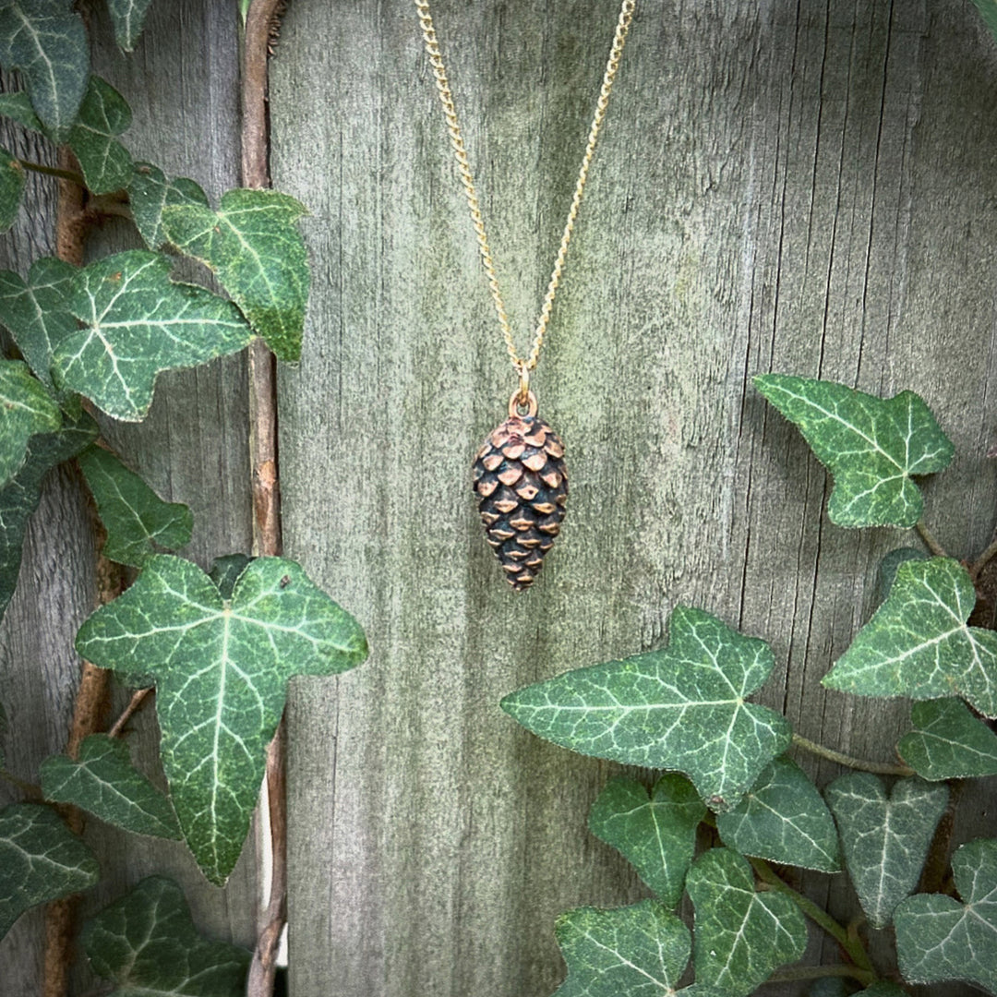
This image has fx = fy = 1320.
I'd like to know the width of the ivy leaf seen at (x=220, y=680). Measure in centimeters.
Roughly 4.8 centimetres.

From this photo, how wide is the pinecone pendant seen at (x=521, y=491) (centimeters)?
It measures about 1.4 centimetres.

The pinecone pendant seen at (x=521, y=491): how long (centimeters)?
That's around 3.1 centimetres.

please estimate depth for the ivy leaf seen at (x=220, y=680)
Measure in centimeters.
19.8 centimetres, roughly.

